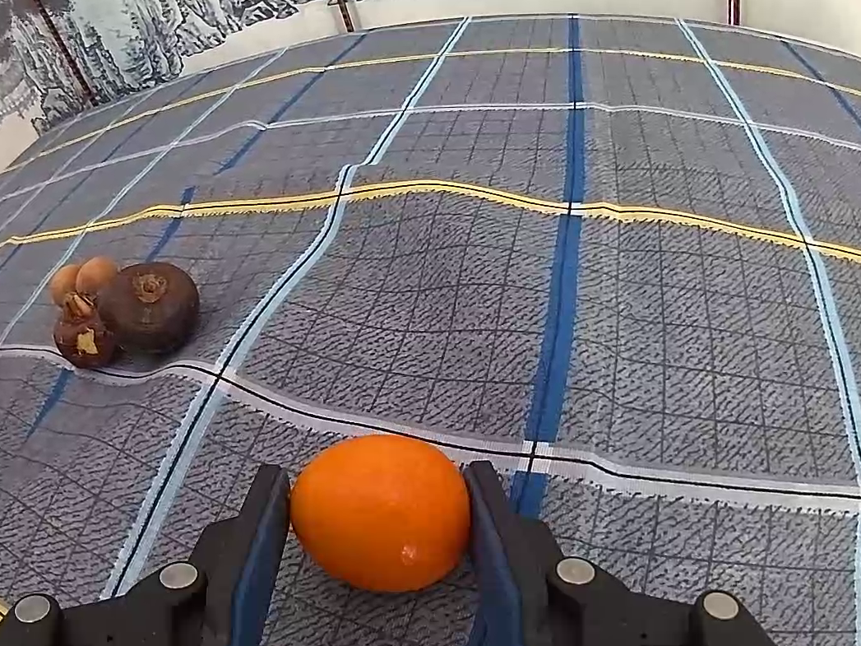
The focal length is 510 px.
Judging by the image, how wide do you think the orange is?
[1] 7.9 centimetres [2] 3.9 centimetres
2
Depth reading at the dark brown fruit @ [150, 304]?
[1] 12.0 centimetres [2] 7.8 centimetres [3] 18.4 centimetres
3
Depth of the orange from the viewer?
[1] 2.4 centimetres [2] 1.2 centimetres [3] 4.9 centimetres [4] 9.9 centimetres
4
